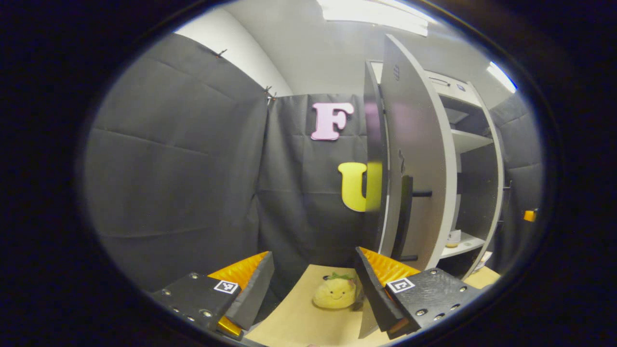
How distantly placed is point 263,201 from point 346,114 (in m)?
0.910

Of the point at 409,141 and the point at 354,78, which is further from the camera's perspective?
the point at 354,78

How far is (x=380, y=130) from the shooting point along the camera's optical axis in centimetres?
39.5

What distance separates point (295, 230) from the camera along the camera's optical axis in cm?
96.4

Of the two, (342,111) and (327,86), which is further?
(327,86)

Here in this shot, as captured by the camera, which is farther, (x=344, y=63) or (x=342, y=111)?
(x=344, y=63)

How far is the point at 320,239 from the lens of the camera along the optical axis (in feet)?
3.059

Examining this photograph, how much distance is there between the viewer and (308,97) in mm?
1120

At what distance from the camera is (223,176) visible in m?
0.740

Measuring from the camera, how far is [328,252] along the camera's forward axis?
0.912 m

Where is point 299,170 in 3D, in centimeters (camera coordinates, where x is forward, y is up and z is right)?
(102.1, 3.2, -6.4)

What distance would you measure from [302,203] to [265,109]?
89.9 centimetres

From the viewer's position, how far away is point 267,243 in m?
0.971

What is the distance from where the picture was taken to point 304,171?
1.015m

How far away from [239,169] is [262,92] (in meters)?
0.781

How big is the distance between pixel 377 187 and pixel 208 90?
3.077ft

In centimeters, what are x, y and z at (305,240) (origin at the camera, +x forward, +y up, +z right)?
(94.8, -49.6, -2.6)

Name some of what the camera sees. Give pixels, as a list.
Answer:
- wooden table (299, 318)
